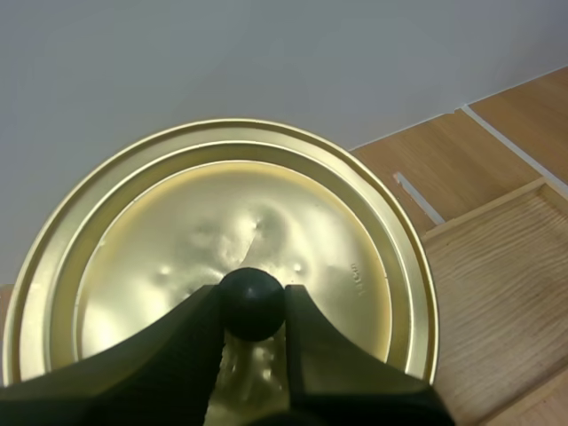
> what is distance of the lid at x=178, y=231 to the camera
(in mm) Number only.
148
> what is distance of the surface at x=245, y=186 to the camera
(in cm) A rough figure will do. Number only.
16
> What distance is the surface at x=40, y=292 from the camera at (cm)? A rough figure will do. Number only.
13
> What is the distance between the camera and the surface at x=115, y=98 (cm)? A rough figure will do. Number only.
25
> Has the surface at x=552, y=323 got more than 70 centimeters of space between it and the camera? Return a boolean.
false
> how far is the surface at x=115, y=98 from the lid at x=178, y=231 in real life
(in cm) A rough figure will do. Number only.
16
